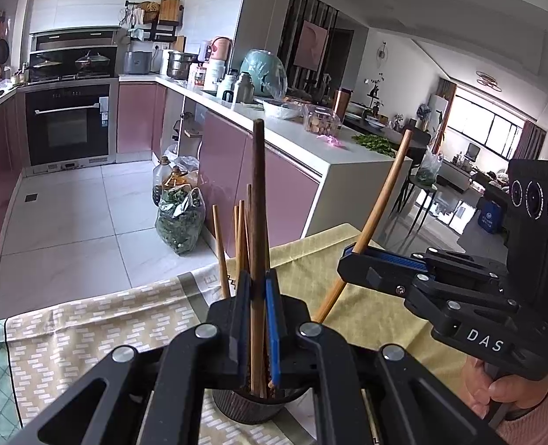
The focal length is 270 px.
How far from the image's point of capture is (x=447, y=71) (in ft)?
15.922

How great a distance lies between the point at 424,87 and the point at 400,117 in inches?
55.06

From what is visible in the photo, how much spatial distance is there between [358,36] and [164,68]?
3384 mm

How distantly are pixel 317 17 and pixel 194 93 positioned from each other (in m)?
2.901

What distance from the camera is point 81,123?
5.551ft

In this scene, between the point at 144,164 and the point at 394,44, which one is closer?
the point at 144,164

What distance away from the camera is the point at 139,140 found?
214.7 cm

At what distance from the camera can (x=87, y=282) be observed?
1.087 m

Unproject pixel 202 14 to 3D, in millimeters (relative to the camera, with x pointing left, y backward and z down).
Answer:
(578, -1724, -1767)

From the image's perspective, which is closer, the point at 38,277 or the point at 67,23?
the point at 38,277

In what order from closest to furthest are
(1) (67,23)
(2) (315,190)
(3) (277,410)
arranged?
(3) (277,410), (2) (315,190), (1) (67,23)

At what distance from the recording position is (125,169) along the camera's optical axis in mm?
2072

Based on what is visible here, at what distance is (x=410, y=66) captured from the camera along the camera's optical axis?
14.873 ft

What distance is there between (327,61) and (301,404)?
4289mm

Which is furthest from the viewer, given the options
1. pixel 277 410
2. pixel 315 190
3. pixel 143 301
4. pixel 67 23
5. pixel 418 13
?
pixel 418 13

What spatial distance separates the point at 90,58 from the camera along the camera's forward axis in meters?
1.537

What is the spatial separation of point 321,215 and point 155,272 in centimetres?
92.5

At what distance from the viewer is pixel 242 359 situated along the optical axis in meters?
0.075

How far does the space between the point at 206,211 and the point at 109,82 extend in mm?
1407

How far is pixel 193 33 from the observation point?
1909 mm

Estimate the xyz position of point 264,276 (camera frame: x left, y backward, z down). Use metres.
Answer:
(0.004, -0.120, 0.024)

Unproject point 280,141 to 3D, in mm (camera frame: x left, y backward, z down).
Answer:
(-22, -864, -266)

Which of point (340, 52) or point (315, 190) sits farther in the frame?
point (340, 52)
